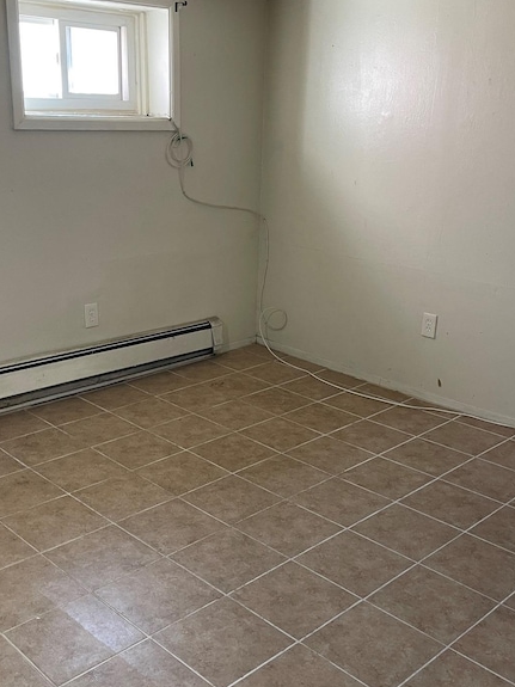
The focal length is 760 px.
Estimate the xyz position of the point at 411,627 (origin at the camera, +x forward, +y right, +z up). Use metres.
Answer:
(2.13, 0.43, -0.80)

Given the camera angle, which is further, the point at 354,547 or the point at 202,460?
the point at 202,460

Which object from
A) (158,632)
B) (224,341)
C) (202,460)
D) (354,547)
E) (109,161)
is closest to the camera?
(158,632)

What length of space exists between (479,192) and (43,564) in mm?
2442

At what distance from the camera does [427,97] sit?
3611mm

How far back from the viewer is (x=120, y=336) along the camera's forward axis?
13.1ft

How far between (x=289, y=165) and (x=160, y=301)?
1.04m

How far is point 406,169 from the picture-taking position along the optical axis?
374 centimetres

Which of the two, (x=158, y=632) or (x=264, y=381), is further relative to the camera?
(x=264, y=381)

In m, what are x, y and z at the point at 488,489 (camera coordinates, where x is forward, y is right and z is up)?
(2.95, 0.89, -0.56)

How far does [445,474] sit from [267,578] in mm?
1056

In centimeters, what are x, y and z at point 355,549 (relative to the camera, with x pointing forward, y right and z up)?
(250, 32, -68)

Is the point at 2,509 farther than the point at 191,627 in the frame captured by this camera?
Yes

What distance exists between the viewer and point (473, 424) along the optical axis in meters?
3.58

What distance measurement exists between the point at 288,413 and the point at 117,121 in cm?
163

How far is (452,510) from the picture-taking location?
2.78 meters

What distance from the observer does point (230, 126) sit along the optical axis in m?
4.21

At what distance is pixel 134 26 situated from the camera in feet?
12.7

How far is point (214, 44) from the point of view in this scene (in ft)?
13.2

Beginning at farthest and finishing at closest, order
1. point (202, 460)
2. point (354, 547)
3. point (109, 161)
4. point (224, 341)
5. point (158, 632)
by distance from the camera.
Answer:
point (224, 341) → point (109, 161) → point (202, 460) → point (354, 547) → point (158, 632)

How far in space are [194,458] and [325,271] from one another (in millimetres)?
1524

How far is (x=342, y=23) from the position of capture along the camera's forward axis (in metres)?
3.87

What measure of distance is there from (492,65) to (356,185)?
0.88 meters
